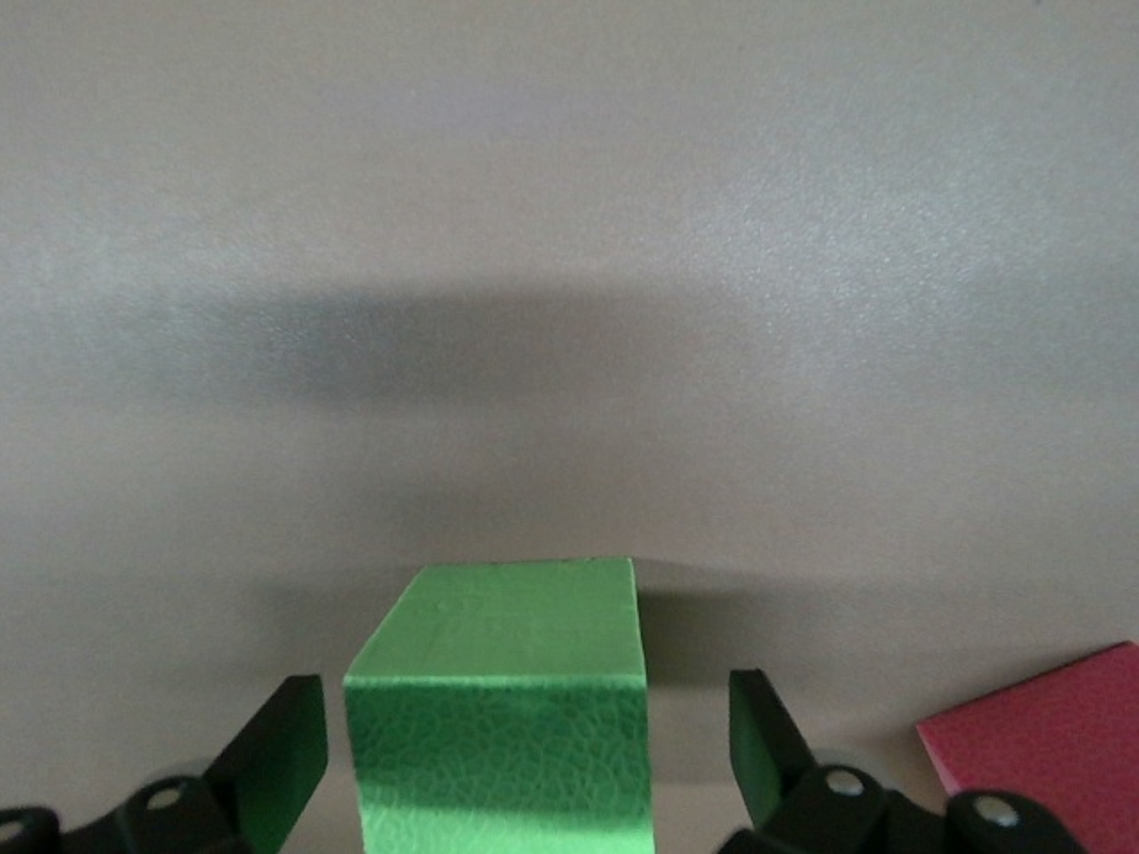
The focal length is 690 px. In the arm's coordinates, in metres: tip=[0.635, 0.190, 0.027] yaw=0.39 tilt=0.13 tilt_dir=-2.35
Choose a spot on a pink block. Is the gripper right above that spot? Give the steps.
Pink block: pixel (1054, 739)
Where the gripper would land: (528, 680)
Gap right in the picture ≈ 0.124 m
Gap up in the picture ≈ -0.015 m
Picture right, in the arm's axes = (cos(yaw), sin(yaw)) = (cos(0.39), sin(0.39)) = (0.925, 0.380)
Picture up, in the arm's axes = (-sin(yaw), cos(yaw)) = (-0.380, 0.925)
Move = gap right × picture right + gap up × picture up = 0.124 × (0.925, 0.380) + (-0.015) × (-0.380, 0.925) = (0.120, 0.033) m
Target = tip + move = (0.635, 0.190) + (0.120, 0.033) = (0.755, 0.223) m
Distance to move = √(0.120² + 0.033²) = 0.124 m
Lined up (within 0.02 m)? 0.124 ≥ 0.02, so no
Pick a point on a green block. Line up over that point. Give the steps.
Green block: pixel (495, 694)
Where the gripper would land: (528, 680)
Gap right in the picture ≈ -0.001 m
Gap up in the picture ≈ 0.013 m (measured in the arm's xy plane; from this camera angle, the point appears below the landing spot)
Picture right, in the arm's axes = (cos(yaw), sin(yaw)) = (cos(0.39), sin(0.39)) = (0.925, 0.380)
Picture up, in the arm's axes = (-sin(yaw), cos(yaw)) = (-0.380, 0.925)
Move = gap right × picture right + gap up × picture up = -0.001 × (0.925, 0.380) + 0.013 × (-0.380, 0.925) = (-0.006, 0.012) m
Target = tip + move = (0.635, 0.190) + (-0.006, 0.012) = (0.629, 0.202) m
Distance to move = √((-0.006)² + 0.012²) = 0.013 m
Lined up already (within 0.02 m)? 0.013 < 0.02, so yes
